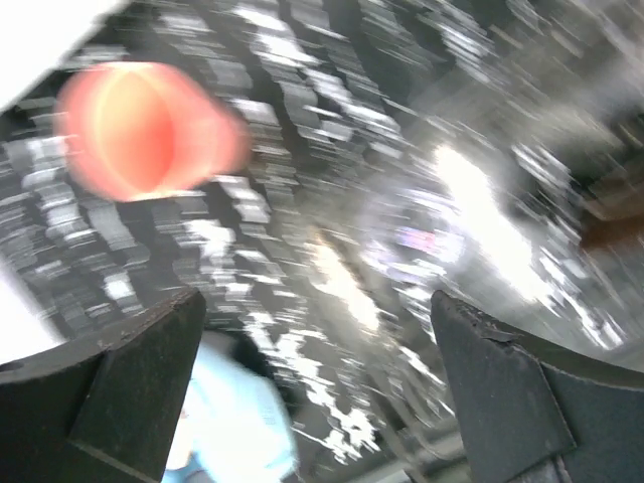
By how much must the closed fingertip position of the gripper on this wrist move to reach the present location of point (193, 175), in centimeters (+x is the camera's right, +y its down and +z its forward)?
(-8.6, -6.6, 11.5)

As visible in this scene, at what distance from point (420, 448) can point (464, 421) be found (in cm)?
35.5

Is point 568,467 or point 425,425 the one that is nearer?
point 568,467

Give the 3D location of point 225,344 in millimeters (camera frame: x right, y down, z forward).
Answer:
(-106, 108, 425)

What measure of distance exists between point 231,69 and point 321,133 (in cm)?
10.3

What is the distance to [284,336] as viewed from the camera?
413 mm

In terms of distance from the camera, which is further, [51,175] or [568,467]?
[51,175]

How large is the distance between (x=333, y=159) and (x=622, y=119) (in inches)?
9.79

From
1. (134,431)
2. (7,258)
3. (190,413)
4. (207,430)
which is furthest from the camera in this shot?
(7,258)

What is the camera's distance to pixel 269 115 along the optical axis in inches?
14.52

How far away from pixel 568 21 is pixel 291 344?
0.385 meters

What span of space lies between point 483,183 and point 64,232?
17.14 inches

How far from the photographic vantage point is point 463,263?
373mm

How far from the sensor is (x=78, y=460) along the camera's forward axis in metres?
0.072

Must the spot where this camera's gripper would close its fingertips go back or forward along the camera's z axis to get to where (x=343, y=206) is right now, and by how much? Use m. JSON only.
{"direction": "forward", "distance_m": 0.228}

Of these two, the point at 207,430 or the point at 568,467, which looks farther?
the point at 207,430

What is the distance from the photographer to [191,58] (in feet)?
1.208

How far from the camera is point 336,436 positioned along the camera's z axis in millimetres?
430

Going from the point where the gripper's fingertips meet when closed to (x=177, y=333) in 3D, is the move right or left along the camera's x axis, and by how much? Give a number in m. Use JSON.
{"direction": "left", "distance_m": 0.042}

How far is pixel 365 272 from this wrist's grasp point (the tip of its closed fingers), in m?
0.242

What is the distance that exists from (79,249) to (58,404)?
0.425 m

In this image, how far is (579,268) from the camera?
1.178 ft

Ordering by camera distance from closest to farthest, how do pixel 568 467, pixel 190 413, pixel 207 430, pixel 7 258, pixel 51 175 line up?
pixel 568 467, pixel 207 430, pixel 190 413, pixel 51 175, pixel 7 258

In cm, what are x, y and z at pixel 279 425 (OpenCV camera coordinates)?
(-4.2, 17.2, 37.2)

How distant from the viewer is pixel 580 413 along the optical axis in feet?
0.215

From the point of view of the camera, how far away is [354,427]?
425 mm

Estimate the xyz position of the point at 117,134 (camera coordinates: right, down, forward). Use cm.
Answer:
(-14.7, -7.9, 27.7)
